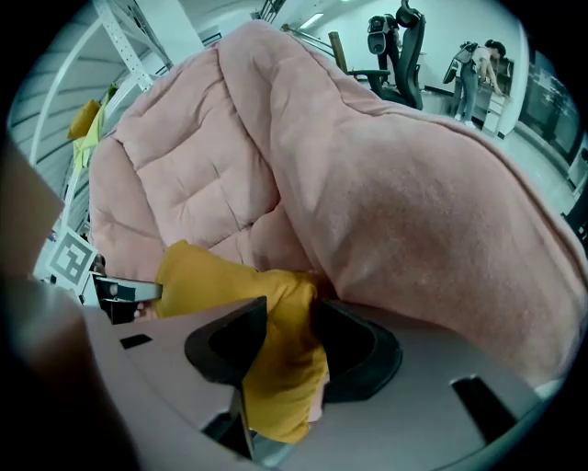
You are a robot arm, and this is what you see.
Operator: What's the as-the-crow-flies distance from the surface at (173, 175) to the surface at (250, 138)?
Robot: 22.1 centimetres
Operator: Straight-line distance, the surface at (256, 168) to the surface at (373, 135)?
Robot: 25.4 centimetres
Operator: What margin of depth does the surface at (256, 168) have over the surface at (336, 177)?
Robot: 19.1 centimetres
